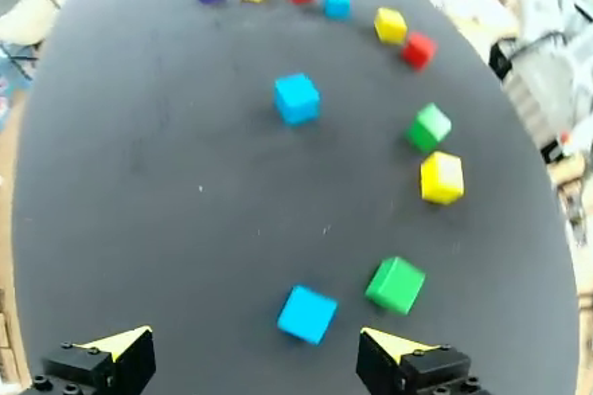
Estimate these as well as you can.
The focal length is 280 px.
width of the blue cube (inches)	1.3
